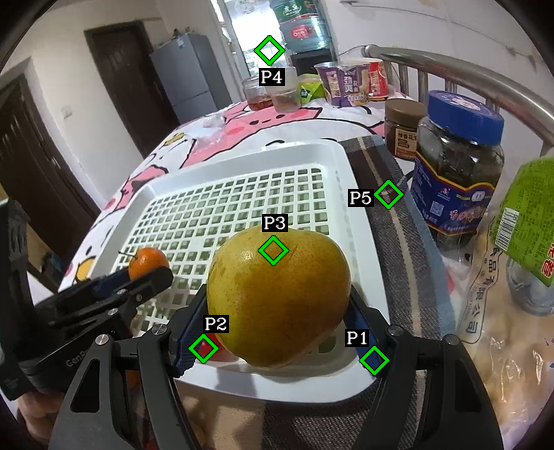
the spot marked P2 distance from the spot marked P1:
0.10 m.
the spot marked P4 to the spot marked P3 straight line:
3.01 m.
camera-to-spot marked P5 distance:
0.19 m.
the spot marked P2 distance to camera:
0.11 m.
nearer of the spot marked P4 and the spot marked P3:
The spot marked P3.
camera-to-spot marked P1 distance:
0.06 m.
